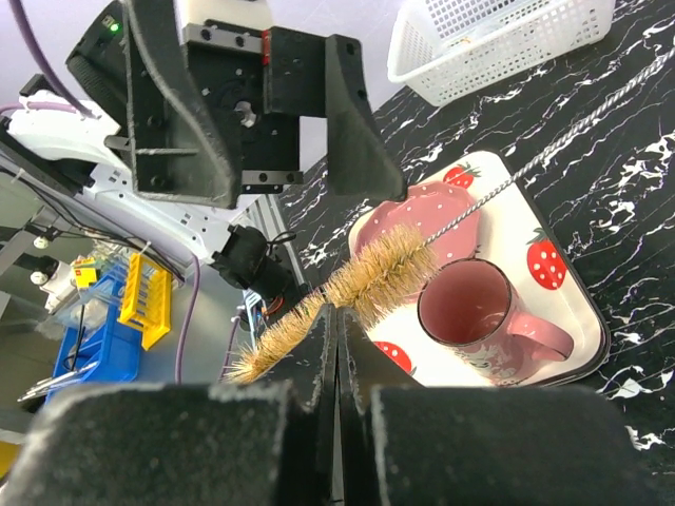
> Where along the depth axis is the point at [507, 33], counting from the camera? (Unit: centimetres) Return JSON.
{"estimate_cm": 57.9}
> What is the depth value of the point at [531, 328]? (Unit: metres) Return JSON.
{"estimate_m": 0.324}
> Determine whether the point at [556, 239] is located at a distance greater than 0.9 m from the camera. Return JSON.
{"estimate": false}
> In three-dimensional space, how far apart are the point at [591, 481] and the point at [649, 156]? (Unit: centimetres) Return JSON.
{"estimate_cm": 55.7}
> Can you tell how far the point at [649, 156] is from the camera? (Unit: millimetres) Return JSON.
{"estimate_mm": 460}
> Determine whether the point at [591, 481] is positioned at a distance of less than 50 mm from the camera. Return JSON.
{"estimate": true}
